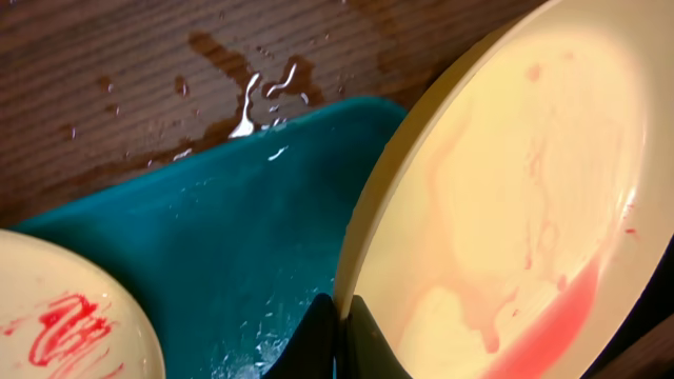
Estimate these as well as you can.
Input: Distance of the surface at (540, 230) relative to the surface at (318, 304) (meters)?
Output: About 0.092 meters
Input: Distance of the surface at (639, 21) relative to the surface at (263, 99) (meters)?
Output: About 0.182 meters
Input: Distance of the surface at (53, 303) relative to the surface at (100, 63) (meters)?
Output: About 0.135 meters
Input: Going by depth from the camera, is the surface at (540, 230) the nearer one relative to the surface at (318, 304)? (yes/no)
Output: No
